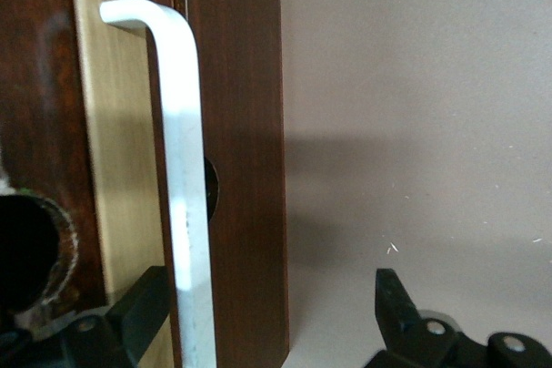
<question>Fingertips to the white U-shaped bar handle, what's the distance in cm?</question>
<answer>about 11.4 centimetres</answer>
